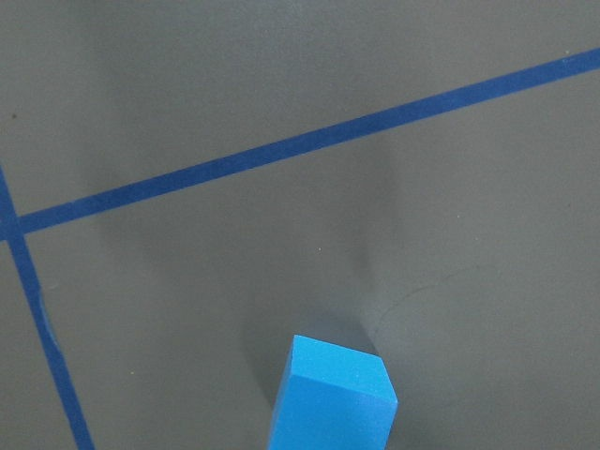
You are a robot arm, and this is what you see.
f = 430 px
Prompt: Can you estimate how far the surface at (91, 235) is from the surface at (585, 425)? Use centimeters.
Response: The distance is about 30.0 cm.

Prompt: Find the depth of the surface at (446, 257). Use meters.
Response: 0.238 m or so.

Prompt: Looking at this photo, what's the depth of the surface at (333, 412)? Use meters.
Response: I'd say 0.194 m.

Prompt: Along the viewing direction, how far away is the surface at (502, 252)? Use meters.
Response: 0.237 m from the camera.

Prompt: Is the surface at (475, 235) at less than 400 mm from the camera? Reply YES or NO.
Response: YES

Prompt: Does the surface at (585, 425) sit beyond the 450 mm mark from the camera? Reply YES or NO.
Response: NO

